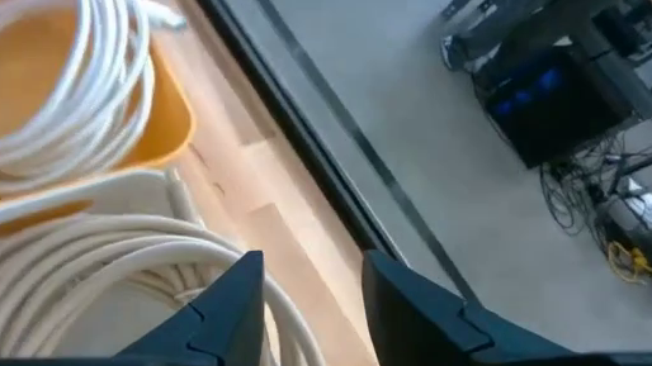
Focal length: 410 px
Prompt: If this image were displayed mirrored, would the white braided HDMI coil at <80, 133> show up on the left or right half?
Response: right

Prompt: Suppose someone pokes the orange tray at <8, 84> so it slides left in the picture; does it go away from the centre or toward the centre of the frame?
Response: away from the centre

